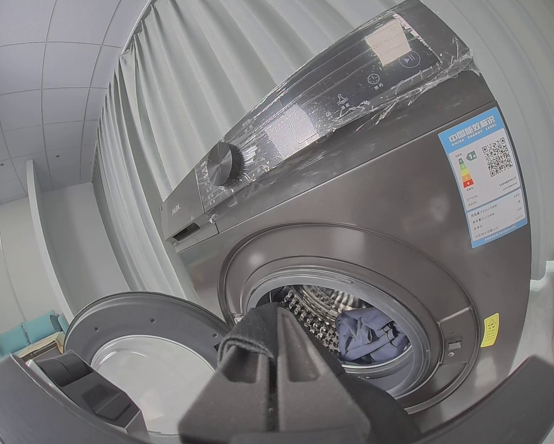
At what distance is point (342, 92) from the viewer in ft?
0.483

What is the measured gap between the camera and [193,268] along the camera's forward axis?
40.3cm

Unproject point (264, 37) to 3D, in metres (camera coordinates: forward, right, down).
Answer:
(0.638, -0.048, -0.841)

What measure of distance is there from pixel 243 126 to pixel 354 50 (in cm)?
15.6

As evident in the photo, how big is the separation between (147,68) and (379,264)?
1.865 meters

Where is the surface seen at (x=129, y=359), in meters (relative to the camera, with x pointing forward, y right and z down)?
(0.273, -0.293, 0.288)

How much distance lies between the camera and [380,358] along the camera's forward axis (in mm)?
375

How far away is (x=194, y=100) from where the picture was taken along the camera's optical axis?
0.893 m

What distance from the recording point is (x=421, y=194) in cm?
14.6

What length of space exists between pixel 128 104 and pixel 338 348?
86.10 inches

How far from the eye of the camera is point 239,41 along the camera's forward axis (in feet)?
2.303

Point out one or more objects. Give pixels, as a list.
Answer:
- black cloth [254, 323]

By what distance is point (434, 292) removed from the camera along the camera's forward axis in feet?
0.550

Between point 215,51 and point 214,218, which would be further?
point 215,51

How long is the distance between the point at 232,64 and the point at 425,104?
3.127 feet

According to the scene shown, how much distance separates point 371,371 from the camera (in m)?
0.320

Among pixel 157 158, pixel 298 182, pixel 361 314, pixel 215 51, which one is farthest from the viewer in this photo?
pixel 157 158

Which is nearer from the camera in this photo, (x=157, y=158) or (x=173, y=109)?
(x=173, y=109)
